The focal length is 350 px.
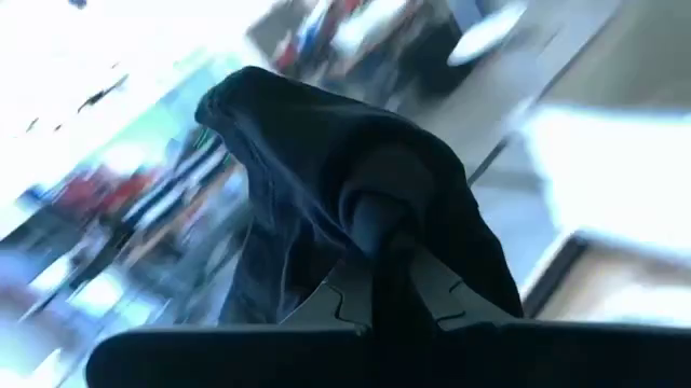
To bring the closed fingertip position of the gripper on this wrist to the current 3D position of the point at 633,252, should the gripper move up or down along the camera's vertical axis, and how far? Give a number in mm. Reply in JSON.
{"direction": "down", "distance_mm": 53}

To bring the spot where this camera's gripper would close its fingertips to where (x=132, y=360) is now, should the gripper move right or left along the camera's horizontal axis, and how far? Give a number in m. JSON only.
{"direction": "left", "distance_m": 0.032}

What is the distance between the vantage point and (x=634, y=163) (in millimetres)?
345

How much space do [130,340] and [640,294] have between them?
1.758ft

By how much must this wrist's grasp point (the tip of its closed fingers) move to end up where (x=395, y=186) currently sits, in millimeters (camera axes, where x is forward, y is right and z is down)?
(1, 5, -22)

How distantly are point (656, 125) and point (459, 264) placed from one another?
31.1 centimetres

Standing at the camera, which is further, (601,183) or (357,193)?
(601,183)

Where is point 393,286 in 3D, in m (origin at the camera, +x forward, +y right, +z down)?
(0.083, 0.011, 0.021)

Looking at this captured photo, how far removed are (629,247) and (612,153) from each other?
184 millimetres

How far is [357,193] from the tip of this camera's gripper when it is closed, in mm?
22

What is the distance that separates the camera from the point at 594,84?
0.43 m

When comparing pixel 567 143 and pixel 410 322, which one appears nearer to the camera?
pixel 410 322

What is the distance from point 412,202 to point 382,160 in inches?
0.80

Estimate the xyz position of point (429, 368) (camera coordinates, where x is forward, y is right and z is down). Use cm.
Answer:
(6.1, 1.4, 3.0)

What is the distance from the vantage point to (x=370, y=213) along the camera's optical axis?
0.10 metres

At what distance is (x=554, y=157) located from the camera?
1.359 ft

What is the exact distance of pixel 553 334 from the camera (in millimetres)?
35

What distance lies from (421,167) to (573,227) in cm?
47.8

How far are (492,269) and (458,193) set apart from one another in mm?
28

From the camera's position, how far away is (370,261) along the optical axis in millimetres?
89

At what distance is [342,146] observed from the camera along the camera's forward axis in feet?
0.40

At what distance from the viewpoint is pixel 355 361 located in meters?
0.04

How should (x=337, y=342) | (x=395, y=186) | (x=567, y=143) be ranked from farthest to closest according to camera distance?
(x=567, y=143), (x=395, y=186), (x=337, y=342)

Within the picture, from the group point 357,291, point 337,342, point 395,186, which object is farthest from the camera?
point 395,186

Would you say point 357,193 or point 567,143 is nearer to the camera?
point 357,193

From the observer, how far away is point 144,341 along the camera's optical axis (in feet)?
0.11

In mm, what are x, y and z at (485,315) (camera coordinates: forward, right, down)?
(62, 24, 21)
